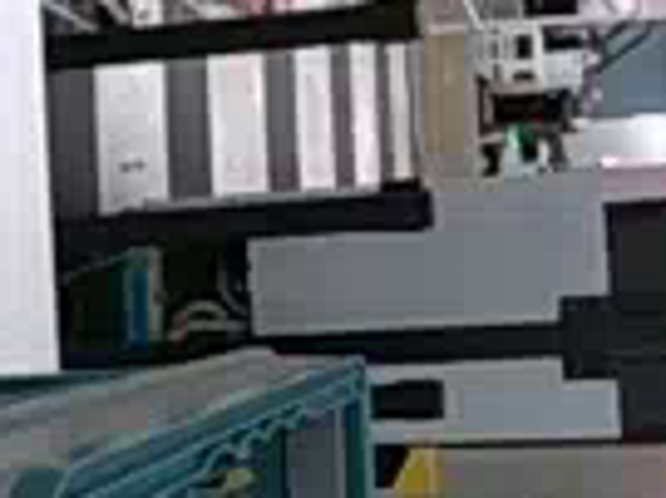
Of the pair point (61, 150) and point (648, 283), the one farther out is point (61, 150).
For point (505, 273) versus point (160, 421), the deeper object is point (505, 273).
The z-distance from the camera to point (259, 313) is 2.32 metres.
